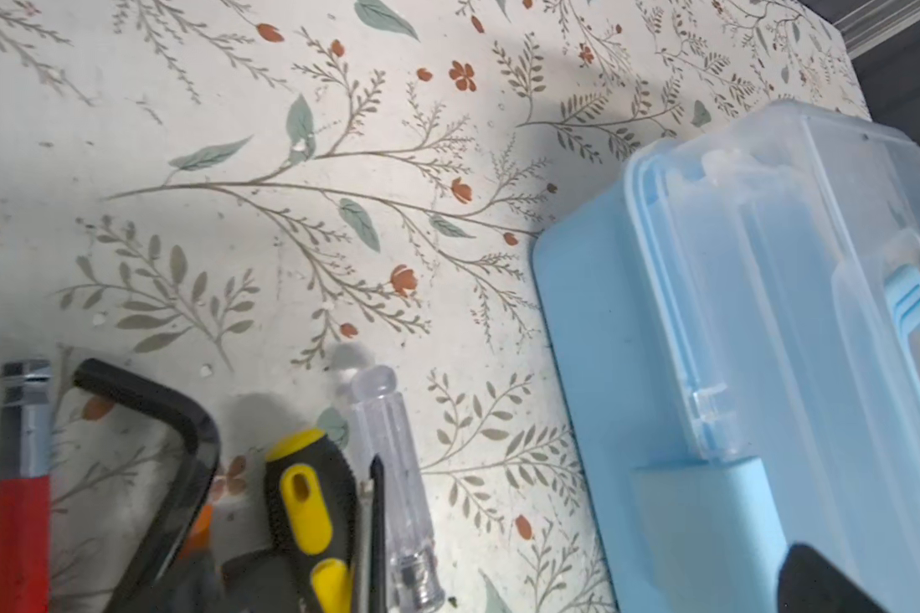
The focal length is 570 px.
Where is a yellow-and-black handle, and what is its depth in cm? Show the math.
Pixel: (310, 490)
Edges: (277, 548), (352, 548)
Span in the image = 352 - 277 = 75 px
Physical span ≈ 2.1 cm
Depth = focal length · physical span / span in the image = 570 · 2.1 / 75 = 16.0 cm
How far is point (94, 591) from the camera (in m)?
0.144
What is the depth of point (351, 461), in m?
0.192
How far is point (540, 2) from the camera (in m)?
0.341
